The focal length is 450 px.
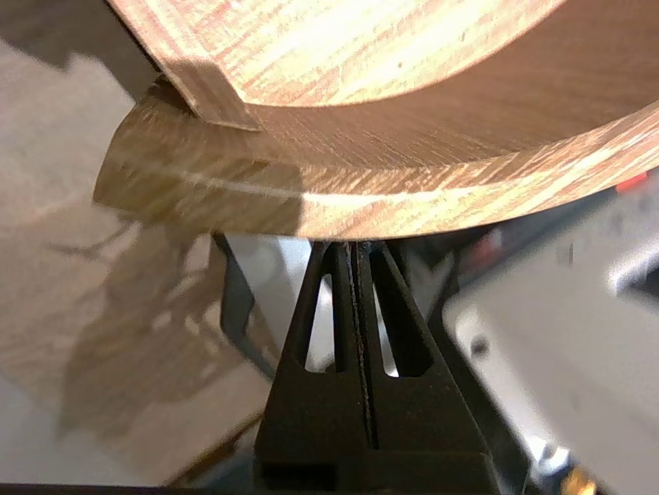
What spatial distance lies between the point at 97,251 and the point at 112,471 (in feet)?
1.60

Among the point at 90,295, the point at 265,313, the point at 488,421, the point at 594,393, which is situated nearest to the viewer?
the point at 594,393

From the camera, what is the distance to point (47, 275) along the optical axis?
27.17 inches

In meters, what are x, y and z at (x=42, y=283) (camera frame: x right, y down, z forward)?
(-0.464, 0.058, 0.694)

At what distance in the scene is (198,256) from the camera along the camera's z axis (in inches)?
29.63

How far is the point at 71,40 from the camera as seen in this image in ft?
1.86

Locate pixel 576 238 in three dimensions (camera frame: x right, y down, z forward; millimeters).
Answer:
(142, -5, 261)

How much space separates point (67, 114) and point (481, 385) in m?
0.63

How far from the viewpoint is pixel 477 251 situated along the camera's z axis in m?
0.30

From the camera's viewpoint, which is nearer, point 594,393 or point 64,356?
point 594,393

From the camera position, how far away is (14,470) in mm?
673

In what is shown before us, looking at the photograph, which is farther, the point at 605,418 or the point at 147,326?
the point at 147,326

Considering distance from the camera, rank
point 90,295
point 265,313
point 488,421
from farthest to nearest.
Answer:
point 90,295 > point 265,313 > point 488,421

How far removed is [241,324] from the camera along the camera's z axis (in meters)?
0.55

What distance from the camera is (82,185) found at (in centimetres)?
64.7

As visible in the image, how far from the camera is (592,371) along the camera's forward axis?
18.3 cm

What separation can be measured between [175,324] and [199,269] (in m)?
0.12

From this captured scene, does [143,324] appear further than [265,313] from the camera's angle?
Yes

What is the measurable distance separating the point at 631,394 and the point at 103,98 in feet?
2.20

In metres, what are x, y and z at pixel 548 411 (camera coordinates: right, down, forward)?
(0.125, 0.093, 0.256)

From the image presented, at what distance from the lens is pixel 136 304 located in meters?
0.76

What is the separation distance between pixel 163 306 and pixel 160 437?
0.32m

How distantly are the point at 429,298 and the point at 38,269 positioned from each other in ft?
2.15
